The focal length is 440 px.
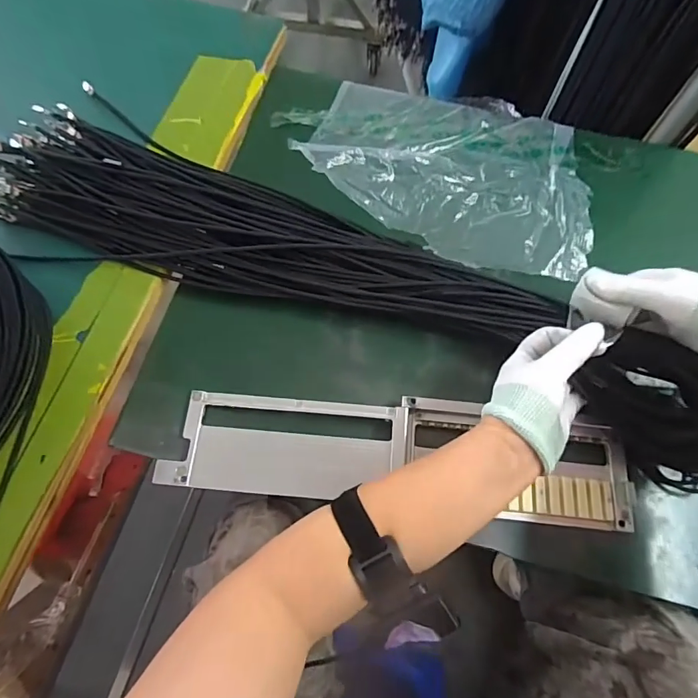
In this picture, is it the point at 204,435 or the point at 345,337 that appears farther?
the point at 345,337

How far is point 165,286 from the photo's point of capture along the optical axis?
0.45 m

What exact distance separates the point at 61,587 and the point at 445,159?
0.80 meters

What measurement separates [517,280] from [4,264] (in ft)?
1.60

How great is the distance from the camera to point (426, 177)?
508 millimetres

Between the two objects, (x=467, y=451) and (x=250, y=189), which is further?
(x=250, y=189)

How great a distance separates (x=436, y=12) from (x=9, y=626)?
1119 millimetres

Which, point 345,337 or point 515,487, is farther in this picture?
point 345,337

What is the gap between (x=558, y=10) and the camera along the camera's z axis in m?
0.66

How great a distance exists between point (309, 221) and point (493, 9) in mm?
489

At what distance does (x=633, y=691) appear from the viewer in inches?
12.65

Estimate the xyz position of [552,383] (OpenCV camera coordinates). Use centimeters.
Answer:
(14.9, 2.6, 32.6)

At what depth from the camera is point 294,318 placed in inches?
17.63

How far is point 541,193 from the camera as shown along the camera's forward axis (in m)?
0.51

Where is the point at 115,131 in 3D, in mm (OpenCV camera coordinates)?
(-260, -240, 507)

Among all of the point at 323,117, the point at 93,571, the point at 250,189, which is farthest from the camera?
the point at 93,571

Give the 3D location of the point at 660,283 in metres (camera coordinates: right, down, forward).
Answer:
(0.250, -0.051, 0.365)

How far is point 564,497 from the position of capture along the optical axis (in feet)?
1.23

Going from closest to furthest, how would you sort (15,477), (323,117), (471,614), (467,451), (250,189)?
(467,451), (15,477), (250,189), (323,117), (471,614)

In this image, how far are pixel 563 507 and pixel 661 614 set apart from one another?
11.6 cm

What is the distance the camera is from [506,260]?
0.48 meters

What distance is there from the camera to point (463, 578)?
1.02 m

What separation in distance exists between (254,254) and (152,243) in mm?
101
